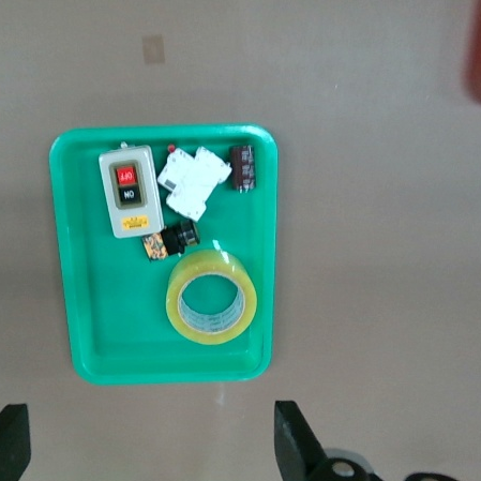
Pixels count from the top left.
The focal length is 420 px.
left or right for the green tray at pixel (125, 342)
Left

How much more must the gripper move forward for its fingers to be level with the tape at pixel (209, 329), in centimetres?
35.5 centimetres

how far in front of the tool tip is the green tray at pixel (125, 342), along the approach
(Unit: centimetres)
40.2 centimetres

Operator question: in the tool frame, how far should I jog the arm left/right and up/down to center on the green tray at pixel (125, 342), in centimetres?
Left: 6.5 centimetres and down: 9.6 centimetres

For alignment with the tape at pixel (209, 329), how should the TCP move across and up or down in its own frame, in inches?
Right: 1.8 inches and down: 2.6 inches

